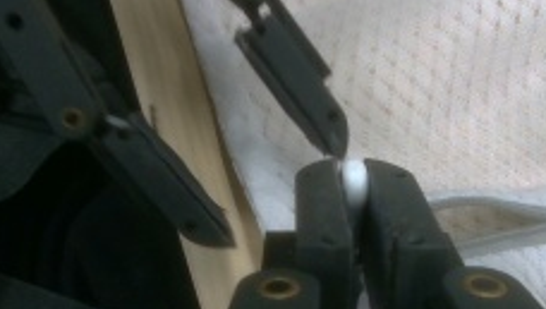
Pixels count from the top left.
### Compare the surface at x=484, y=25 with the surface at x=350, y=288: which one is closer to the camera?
the surface at x=350, y=288

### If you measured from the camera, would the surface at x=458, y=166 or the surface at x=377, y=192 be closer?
the surface at x=377, y=192

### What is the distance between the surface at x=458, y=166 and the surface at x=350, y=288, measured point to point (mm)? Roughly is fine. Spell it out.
ninety-three millimetres

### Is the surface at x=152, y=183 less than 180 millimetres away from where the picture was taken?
yes

